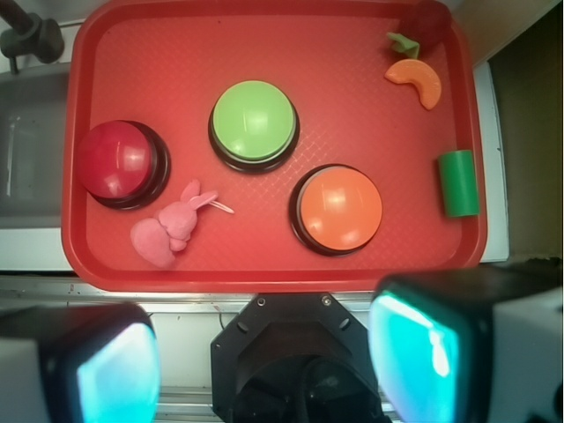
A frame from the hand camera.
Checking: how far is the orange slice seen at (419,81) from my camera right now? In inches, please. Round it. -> 11 in
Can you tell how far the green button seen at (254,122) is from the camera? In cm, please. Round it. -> 25 cm
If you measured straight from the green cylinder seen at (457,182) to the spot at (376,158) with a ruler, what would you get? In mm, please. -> 78 mm
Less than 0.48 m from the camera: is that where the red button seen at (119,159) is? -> yep
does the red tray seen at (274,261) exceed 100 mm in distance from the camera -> yep
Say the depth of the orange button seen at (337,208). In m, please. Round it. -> 0.25 m
